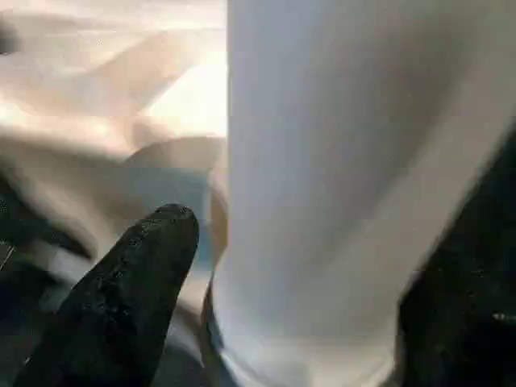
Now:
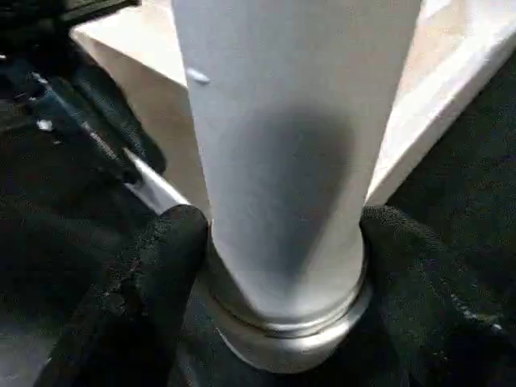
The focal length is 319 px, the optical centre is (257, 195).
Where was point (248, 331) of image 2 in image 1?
moved
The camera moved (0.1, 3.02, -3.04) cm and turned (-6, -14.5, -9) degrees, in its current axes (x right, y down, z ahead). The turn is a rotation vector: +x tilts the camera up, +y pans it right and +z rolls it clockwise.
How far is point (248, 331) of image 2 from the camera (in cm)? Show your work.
Same point in image 1: it moved, so can't triangulate
Estimated depth ~ 8.8 cm
